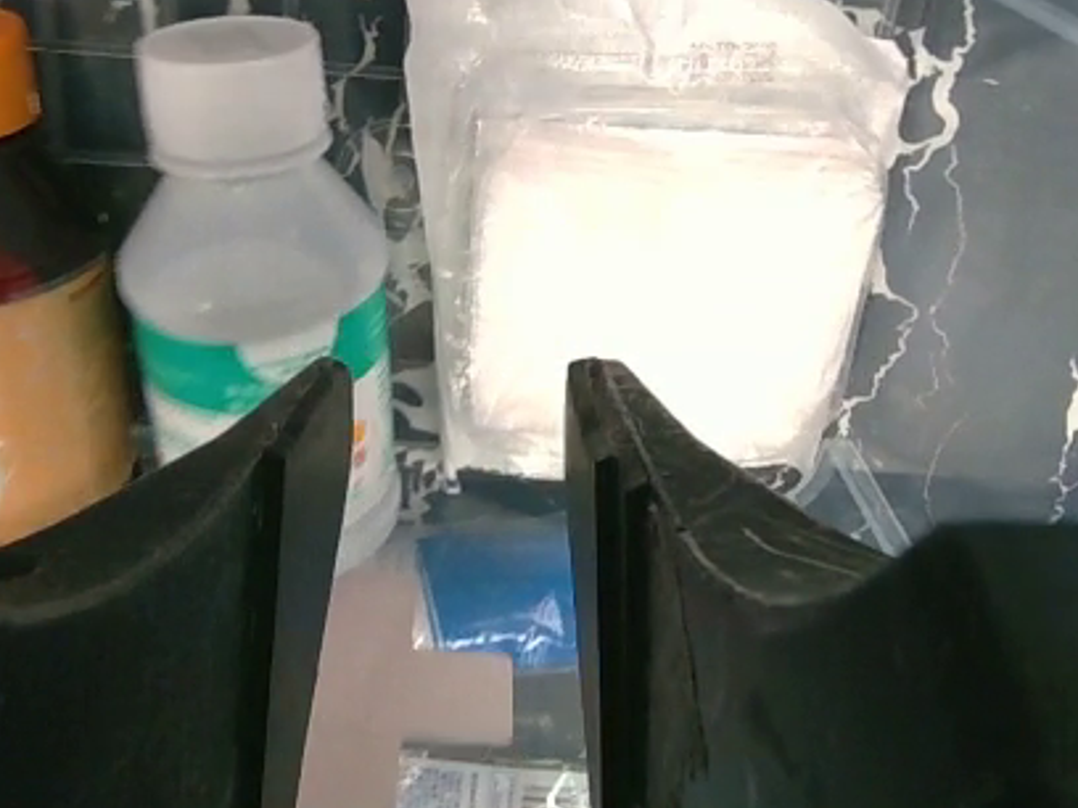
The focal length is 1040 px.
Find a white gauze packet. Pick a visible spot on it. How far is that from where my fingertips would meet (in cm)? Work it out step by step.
Where the fingertips would meet: at (457, 377), depth ≈ 14.9 cm
White gauze packet: at (656, 151), depth ≈ 19.4 cm
Ahead = object depth - fingertip depth = 19.4 - 14.9 = 4.5 cm
Right of the fingertips ≈ 3.4 cm
Down from the fingertips ≈ -3.7 cm
Distance = sqrt(ahead^2 + right^2 + down^2) = sqrt(4.5^2 + 3.4^2 + (-3.7)^2) = 6.7 cm
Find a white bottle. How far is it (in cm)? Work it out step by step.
Pixel: (252, 262)
Opposite edges: (126, 302), (382, 290)
Apparent span = sqrt((382 - 126)^2 + (302 - 290)^2) = 256 px
Real span ≈ 4.3 cm
Depth = focal length * real span / apparent span = 1040 * 4.3 / 256 = 17.5 cm
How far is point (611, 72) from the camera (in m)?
0.193
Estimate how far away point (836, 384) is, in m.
0.221
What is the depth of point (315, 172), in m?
0.168
